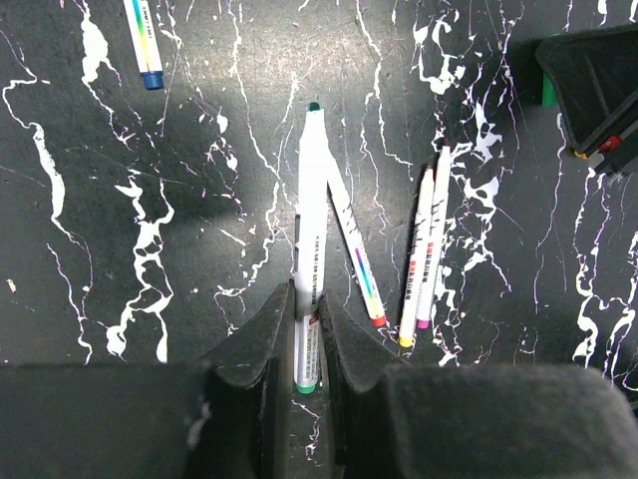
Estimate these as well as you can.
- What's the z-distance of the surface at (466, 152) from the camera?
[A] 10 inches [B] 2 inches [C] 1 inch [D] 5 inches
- [A] 10 inches
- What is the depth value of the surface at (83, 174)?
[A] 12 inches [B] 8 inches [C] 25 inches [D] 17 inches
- [B] 8 inches
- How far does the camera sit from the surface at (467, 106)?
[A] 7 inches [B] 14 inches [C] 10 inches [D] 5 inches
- [C] 10 inches
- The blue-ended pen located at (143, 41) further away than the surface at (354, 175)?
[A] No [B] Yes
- [A] No
